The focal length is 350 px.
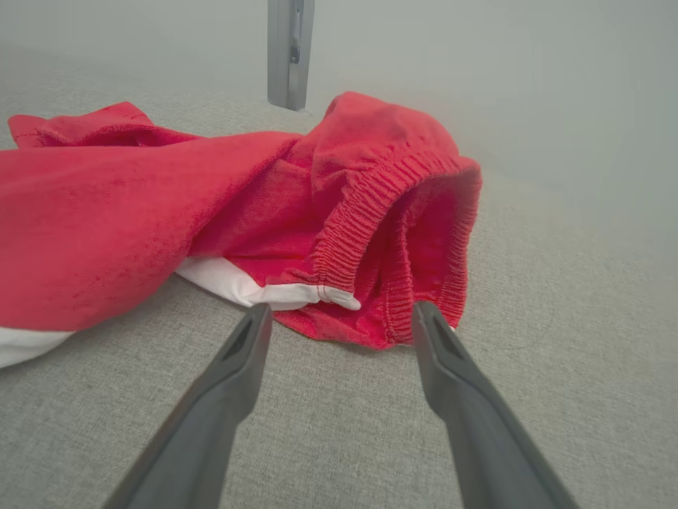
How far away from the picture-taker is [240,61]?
642 millimetres

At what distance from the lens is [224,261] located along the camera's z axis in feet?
0.613

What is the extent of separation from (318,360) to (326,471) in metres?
0.050

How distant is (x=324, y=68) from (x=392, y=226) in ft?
1.833

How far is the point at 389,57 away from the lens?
579 millimetres

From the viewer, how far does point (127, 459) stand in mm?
131

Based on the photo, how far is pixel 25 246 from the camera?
5.80 inches

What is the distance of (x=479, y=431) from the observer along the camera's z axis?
63mm

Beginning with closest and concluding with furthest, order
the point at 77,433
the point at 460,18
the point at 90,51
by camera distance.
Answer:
the point at 77,433 → the point at 460,18 → the point at 90,51

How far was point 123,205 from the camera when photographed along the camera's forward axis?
0.153 meters

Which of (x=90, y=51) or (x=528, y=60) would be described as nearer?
(x=528, y=60)

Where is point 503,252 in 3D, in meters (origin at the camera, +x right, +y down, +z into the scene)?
(0.125, -0.002, 0.265)

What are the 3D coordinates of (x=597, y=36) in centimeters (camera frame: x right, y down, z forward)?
(35.0, -29.5, 47.9)

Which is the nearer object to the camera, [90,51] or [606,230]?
[606,230]

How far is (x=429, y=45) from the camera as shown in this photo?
21.68 inches

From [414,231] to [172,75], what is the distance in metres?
0.703

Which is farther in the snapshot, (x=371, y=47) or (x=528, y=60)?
(x=371, y=47)

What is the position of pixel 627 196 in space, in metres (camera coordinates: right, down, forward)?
(0.493, -0.099, 0.594)

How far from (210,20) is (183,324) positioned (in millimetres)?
627

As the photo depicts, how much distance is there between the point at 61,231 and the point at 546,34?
61.2 cm

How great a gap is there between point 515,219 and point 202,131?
0.279m

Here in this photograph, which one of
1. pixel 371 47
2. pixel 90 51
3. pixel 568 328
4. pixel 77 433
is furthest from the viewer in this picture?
pixel 90 51

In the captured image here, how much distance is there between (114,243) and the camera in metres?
0.142
